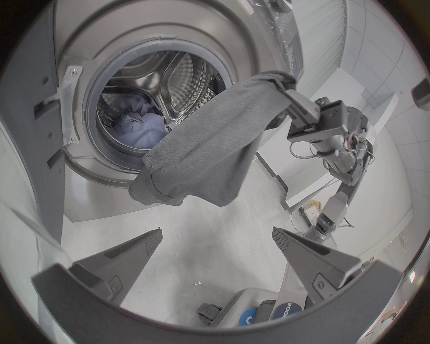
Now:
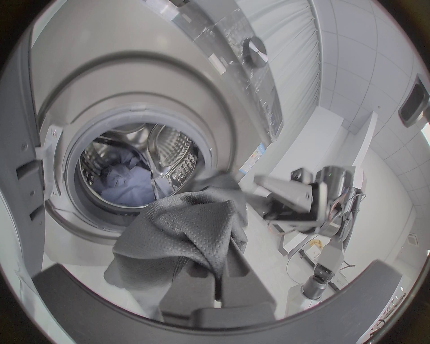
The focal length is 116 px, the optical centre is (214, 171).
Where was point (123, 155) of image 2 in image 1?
[133, 103]
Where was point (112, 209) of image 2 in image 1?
[131, 152]
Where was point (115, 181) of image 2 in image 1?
[131, 127]
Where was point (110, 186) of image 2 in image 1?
[124, 133]
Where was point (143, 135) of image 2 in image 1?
[153, 80]
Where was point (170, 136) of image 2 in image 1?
[181, 77]
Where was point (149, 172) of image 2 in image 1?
[162, 117]
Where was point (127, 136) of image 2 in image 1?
[137, 81]
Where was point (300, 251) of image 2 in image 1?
[300, 209]
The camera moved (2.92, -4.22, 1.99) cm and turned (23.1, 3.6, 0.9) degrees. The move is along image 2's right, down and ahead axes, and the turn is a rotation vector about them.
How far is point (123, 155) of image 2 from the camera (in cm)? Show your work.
In image 1: (133, 103)
Lens distortion: too large to triangulate
Depth by eye ≈ 41.4 cm
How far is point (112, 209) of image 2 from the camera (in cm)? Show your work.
In image 1: (131, 152)
Lens distortion: too large to triangulate
Depth by eye ≈ 24.9 cm
